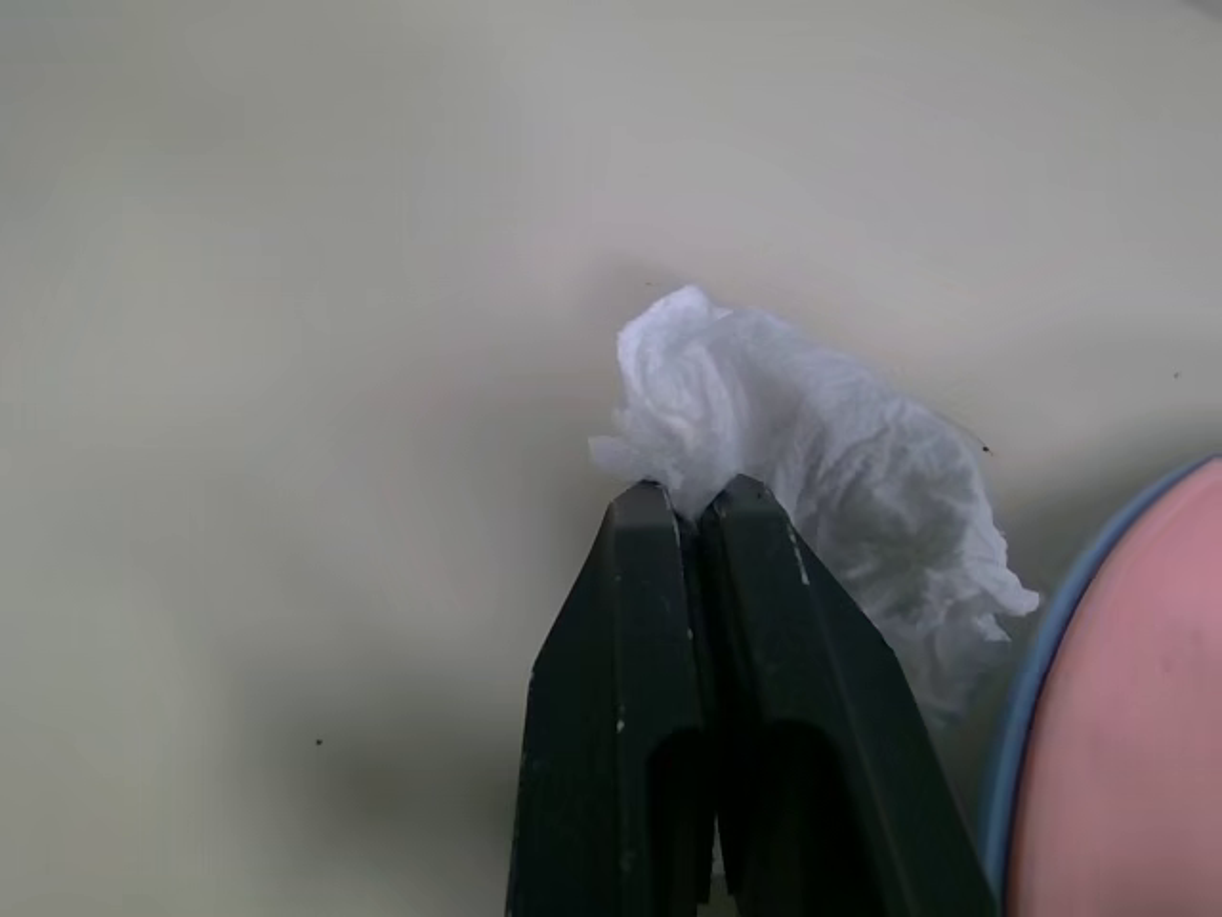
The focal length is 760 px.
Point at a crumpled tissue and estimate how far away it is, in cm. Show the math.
Position in the image: (821, 459)
Edges: (624, 326), (1001, 622)
Span in pixels = √((1001 − 624)² + (622 − 326)²) = 479 px
Actual span ≈ 5.8 cm
Distance = focal length × actual span / span in pixels = 760 × 5.8 / 479 = 9.2 cm
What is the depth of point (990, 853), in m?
0.081
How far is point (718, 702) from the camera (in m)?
0.067
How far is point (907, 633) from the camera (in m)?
0.089
